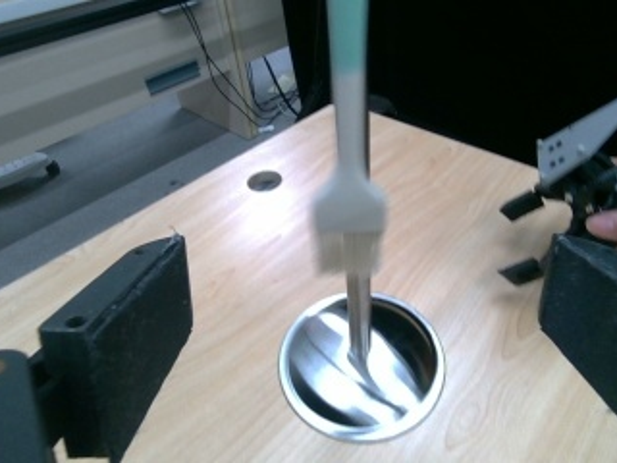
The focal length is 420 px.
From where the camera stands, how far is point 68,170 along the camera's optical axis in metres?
1.805

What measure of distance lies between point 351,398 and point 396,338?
71 mm

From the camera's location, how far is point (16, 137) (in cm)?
125.6

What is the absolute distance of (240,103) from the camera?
178.0cm

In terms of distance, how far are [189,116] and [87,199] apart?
68.5cm

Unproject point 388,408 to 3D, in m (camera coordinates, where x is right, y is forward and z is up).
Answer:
(0.065, 0.338, -0.144)

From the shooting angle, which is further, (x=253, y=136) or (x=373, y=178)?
(x=253, y=136)

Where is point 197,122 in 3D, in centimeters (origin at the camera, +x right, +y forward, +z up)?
(-53.3, 203.1, 52.5)

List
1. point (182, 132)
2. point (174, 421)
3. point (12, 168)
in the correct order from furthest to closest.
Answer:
1. point (182, 132)
2. point (12, 168)
3. point (174, 421)

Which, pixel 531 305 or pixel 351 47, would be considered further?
pixel 531 305

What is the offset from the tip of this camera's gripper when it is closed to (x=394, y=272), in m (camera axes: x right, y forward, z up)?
(0.080, 0.337, -0.037)

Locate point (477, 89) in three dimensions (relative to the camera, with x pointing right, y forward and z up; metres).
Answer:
(0.448, 1.094, 0.376)

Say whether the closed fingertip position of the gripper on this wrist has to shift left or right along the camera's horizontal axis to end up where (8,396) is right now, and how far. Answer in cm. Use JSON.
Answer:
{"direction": "left", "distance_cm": 5.1}

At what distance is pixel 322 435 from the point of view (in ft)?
1.091

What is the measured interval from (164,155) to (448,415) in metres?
1.736

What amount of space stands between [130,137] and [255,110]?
0.618m

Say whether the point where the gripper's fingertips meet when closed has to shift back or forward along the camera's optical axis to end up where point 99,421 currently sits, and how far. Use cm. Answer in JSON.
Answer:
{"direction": "back", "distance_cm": 4.8}

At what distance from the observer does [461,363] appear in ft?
1.193

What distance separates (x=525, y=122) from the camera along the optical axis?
3.426 ft

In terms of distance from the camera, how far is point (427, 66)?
1175 millimetres

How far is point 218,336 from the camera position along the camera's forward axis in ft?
1.349

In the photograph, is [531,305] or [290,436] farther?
[531,305]

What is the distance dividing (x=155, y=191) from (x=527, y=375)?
1.524m

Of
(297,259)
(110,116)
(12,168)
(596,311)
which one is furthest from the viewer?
(12,168)

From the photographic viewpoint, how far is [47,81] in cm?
124.6

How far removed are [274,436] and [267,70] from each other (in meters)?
1.850

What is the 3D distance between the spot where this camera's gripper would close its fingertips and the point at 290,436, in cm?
27.2
